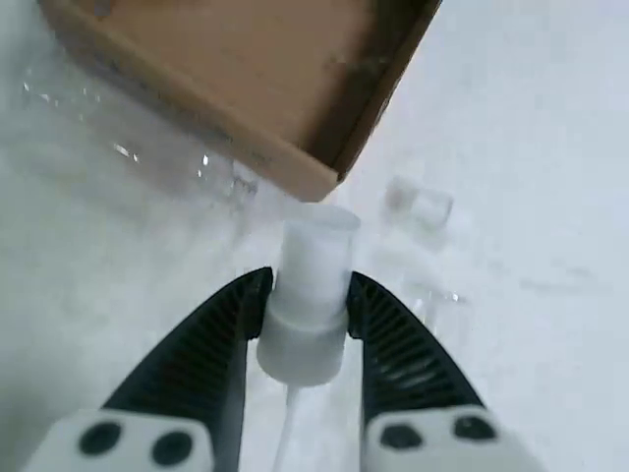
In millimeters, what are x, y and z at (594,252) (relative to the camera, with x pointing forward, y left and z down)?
(285, -173, 10)

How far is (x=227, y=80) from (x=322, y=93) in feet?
0.183

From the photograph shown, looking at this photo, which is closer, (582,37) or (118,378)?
(118,378)

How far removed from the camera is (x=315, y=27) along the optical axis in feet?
0.889

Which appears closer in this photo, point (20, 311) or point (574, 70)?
point (20, 311)

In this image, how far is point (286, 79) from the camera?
0.860 ft

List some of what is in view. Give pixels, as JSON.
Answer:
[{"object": "small clear cap", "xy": [419, 206]}, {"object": "clear bottle", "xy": [211, 172]}]

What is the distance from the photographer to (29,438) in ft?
0.669

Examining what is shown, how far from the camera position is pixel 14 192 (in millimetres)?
224

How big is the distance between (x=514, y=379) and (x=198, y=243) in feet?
0.643

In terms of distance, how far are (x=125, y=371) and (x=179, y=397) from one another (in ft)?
0.499

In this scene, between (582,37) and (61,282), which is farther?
(582,37)

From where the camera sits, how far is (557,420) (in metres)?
0.260

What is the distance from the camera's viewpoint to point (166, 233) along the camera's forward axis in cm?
23.3

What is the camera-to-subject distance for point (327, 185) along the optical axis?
0.659ft

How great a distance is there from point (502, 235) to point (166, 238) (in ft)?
0.648

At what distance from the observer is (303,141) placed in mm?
257

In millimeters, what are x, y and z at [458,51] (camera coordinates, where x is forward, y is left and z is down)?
(289, -87, -120)
